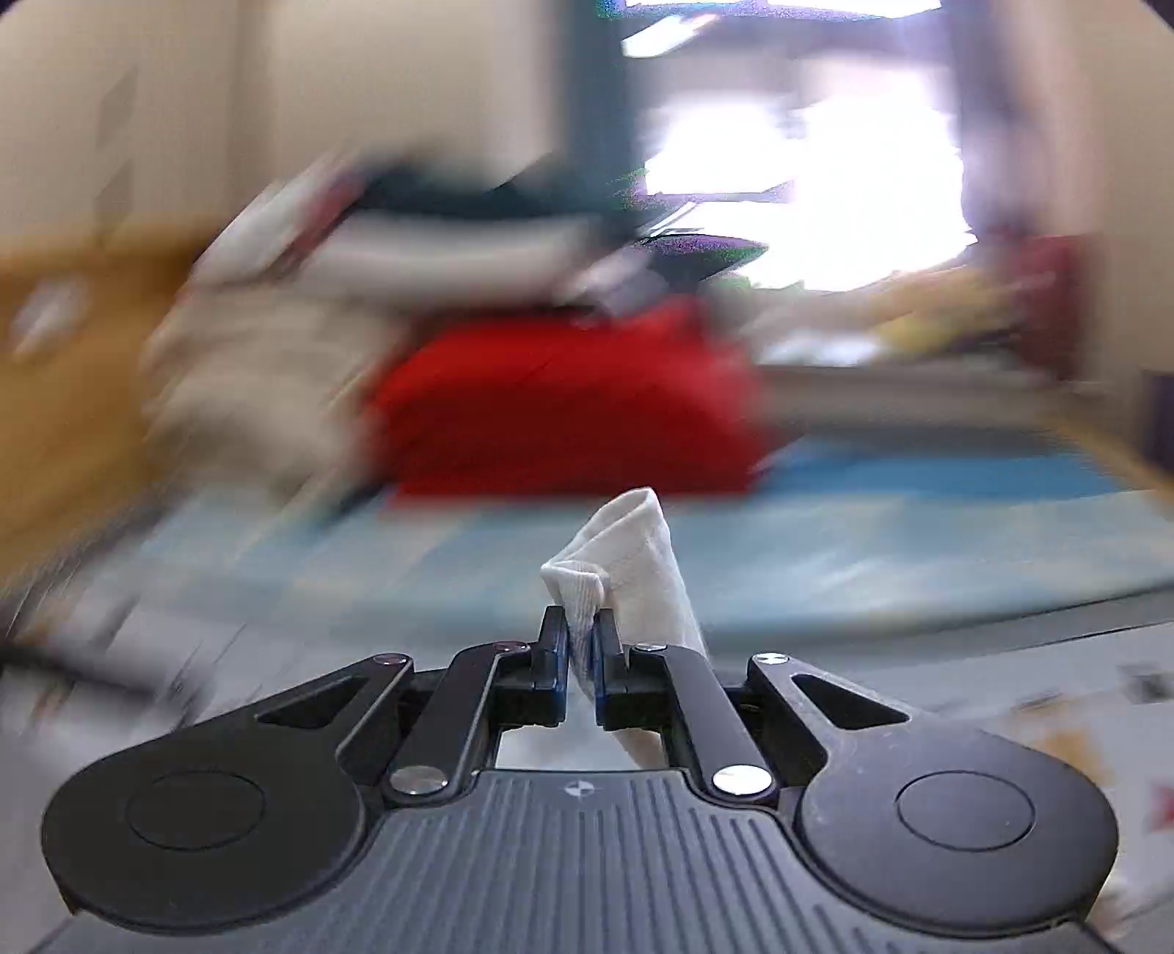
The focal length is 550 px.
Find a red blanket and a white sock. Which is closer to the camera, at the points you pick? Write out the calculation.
Red blanket: pixel (566, 412), depth ≈ 73.0 cm
White sock: pixel (635, 569), depth ≈ 15.2 cm
Depths: 15.2 < 73.0
Closer to the camera: white sock
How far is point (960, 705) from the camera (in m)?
0.373
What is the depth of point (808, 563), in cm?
60.0
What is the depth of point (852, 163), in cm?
162.2
